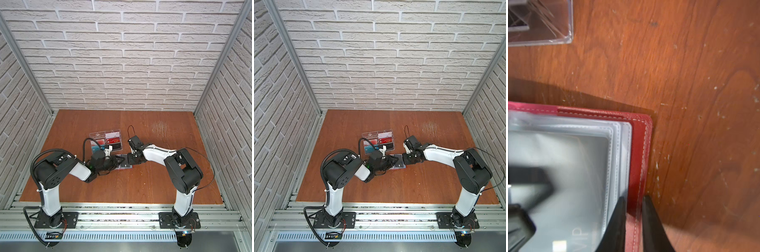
alignment move for the tray at (569, 26) in cm? -> Left: 4 centimeters and up: 10 centimeters.
How far does the hand need to go straight ahead to be even with the tray at (569, 26) in cm? -> 4 centimeters.
How far from the camera would you say the card holder at (640, 139) is in cm? -> 9 centimeters.
What planar move lines the claw up with the card holder at (640, 139), no forward motion in cm? -> Right: 1 centimeter and up: 4 centimeters.
